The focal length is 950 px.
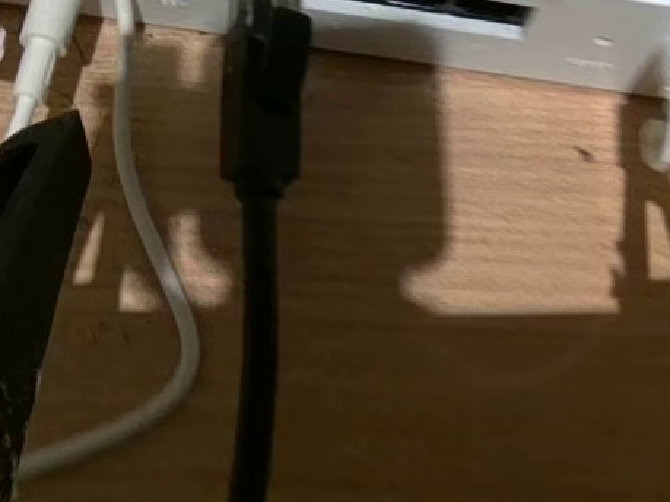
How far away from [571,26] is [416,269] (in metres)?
0.052

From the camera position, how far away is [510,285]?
0.176 metres

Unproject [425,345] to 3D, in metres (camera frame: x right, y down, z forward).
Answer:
(0.016, 0.017, 0.172)

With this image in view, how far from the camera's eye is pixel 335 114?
0.605ft

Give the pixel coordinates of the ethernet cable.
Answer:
(257, 83)

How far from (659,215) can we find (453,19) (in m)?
0.055

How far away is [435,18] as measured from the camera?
17.1 centimetres

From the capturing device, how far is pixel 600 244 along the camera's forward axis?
0.179 metres

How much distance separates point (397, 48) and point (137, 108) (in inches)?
2.03

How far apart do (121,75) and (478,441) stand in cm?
9.5

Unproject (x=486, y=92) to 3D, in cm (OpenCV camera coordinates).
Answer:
(3.0, -3.2, 18.7)

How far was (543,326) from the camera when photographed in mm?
174

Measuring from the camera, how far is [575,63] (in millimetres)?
178

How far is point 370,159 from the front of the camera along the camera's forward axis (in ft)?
0.597

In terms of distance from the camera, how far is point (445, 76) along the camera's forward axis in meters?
0.188
